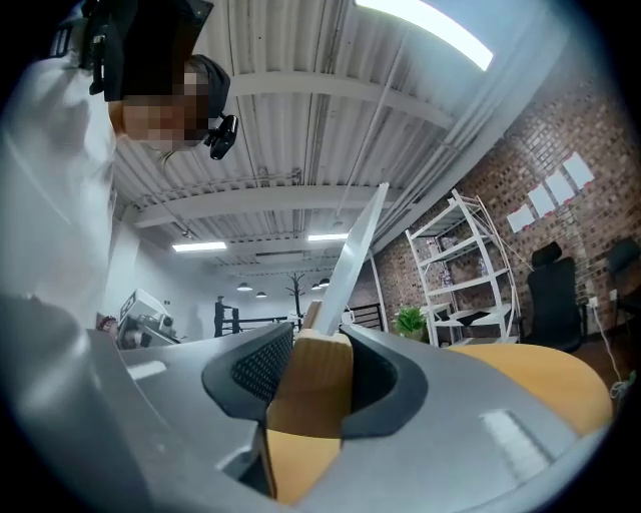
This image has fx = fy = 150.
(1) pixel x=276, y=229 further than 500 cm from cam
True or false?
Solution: False.
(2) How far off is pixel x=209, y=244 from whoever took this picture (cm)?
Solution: 264 cm.
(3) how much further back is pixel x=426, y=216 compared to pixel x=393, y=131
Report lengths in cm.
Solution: 87 cm.
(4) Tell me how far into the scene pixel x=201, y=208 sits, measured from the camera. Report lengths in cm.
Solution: 211 cm.
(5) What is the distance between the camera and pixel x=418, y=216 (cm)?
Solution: 269 cm.
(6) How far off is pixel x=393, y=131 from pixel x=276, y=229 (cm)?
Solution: 314 cm.
